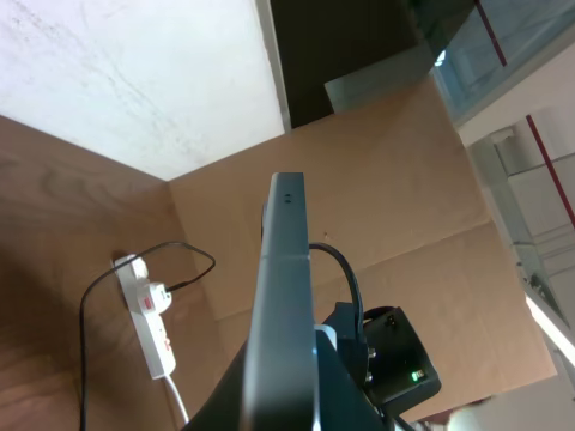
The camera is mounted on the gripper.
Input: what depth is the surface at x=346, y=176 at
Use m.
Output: 1.034 meters
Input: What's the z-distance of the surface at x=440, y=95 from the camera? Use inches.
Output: 39.9 inches
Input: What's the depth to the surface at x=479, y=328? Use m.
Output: 0.979 meters
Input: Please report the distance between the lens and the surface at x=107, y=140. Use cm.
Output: 69.8 centimeters
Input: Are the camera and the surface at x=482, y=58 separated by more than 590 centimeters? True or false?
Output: False
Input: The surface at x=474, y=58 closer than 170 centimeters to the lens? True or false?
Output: False
